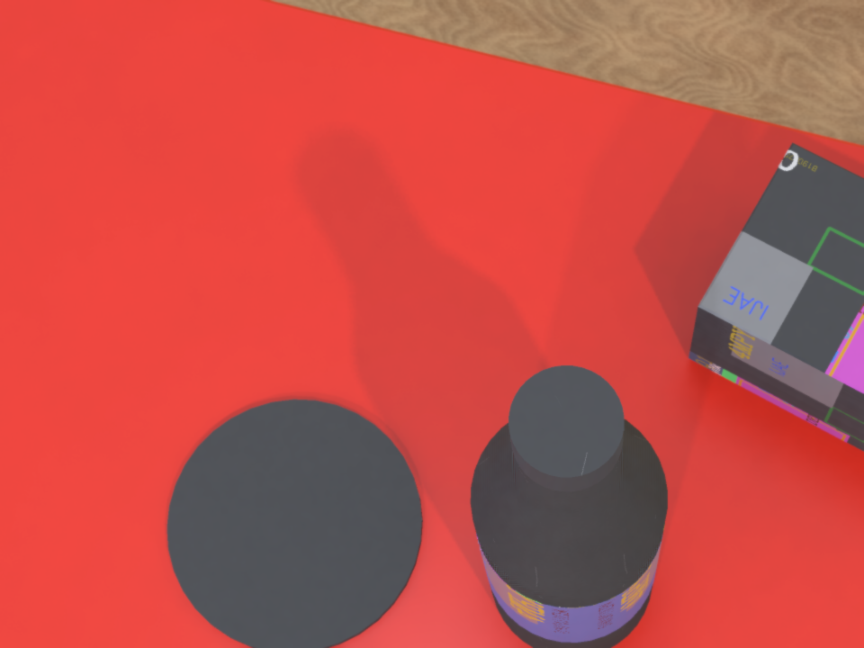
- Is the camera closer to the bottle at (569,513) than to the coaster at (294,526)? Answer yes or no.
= yes
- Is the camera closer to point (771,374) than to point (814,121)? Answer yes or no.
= yes
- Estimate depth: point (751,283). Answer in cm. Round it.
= 69
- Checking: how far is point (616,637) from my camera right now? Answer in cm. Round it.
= 70
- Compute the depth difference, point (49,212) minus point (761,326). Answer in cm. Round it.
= 11
